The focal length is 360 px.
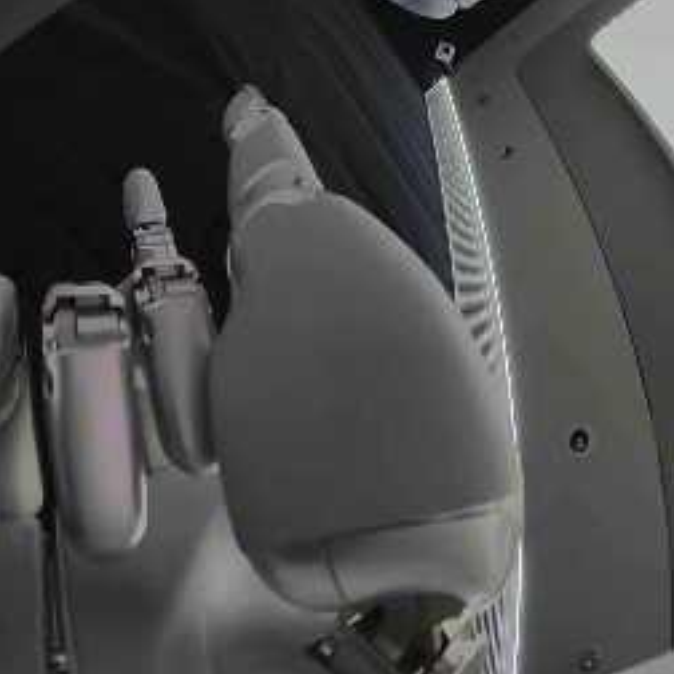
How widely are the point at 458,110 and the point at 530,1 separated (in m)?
1.072

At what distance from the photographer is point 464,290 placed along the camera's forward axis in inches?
73.99

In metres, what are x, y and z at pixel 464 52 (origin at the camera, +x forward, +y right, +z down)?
(2.636, 1.193, -1.835)

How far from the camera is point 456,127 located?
8.068 ft

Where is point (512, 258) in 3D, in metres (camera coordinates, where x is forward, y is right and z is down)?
(1.745, 0.895, -0.280)

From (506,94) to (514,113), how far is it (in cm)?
20.9

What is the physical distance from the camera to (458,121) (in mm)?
2470

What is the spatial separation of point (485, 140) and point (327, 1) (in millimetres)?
1239

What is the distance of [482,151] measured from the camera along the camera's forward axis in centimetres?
218.4

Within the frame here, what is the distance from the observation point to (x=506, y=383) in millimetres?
1519

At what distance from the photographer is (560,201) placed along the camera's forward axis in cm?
164.0

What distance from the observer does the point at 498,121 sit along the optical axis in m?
2.169

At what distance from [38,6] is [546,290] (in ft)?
6.003

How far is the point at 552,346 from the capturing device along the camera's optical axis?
1439 millimetres

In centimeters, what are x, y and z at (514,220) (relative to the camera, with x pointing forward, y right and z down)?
(181.2, 96.6, -44.6)

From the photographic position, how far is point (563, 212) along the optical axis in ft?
5.280
